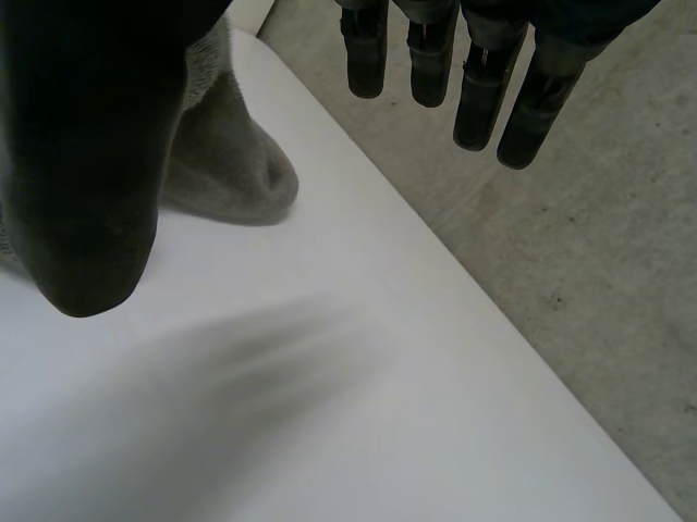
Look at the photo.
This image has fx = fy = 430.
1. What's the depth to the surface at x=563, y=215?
~24.0 in
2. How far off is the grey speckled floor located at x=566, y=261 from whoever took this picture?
~24.1 in
